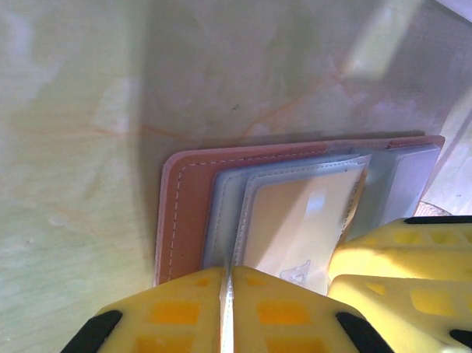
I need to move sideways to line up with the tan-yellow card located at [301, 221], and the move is 25 mm right.
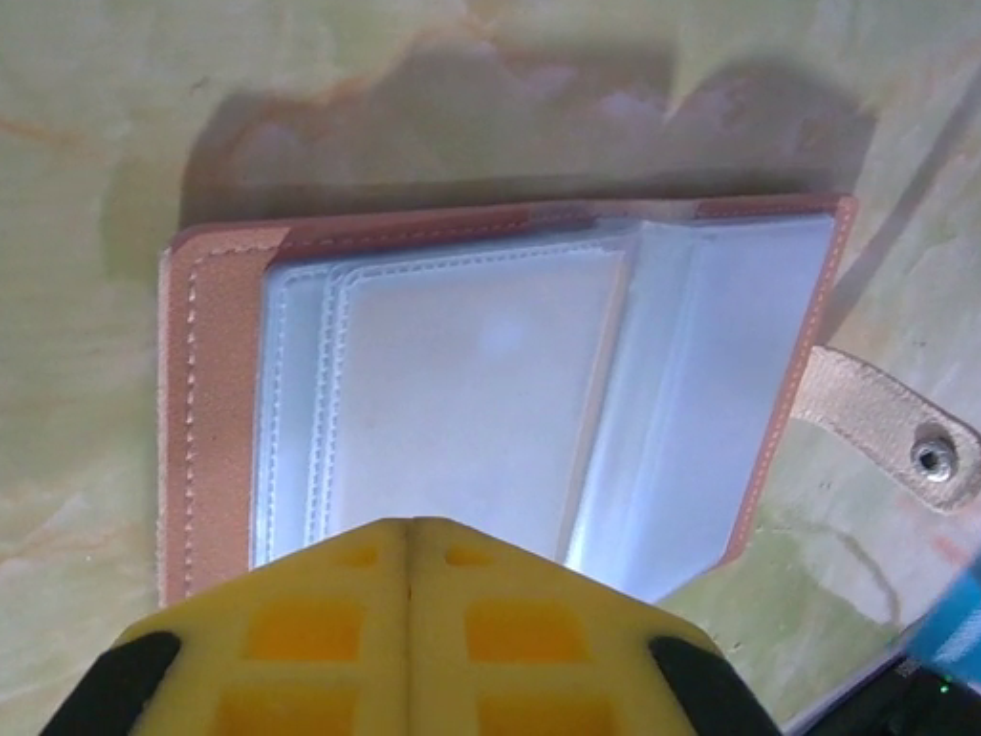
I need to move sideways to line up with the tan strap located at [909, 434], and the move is 115 mm right.
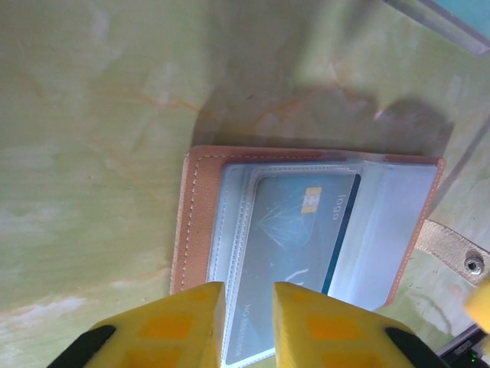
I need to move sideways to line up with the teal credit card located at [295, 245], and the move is 19 mm right.
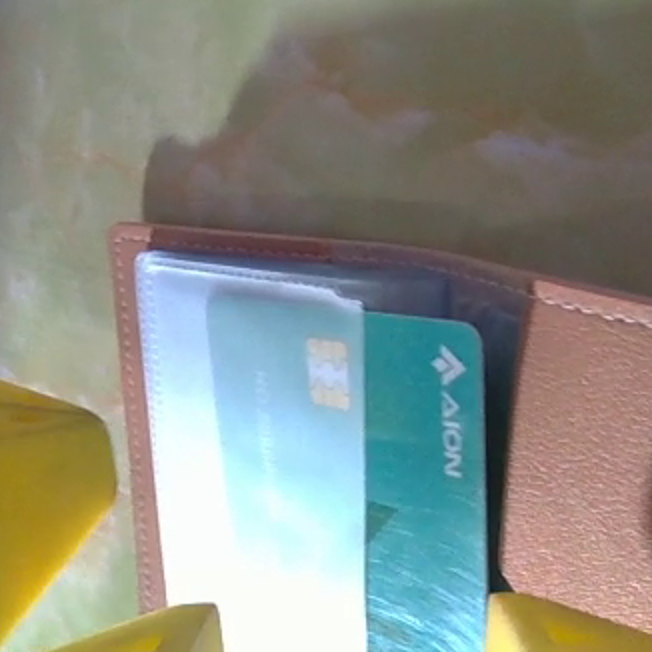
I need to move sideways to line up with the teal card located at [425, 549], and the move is 11 mm right.
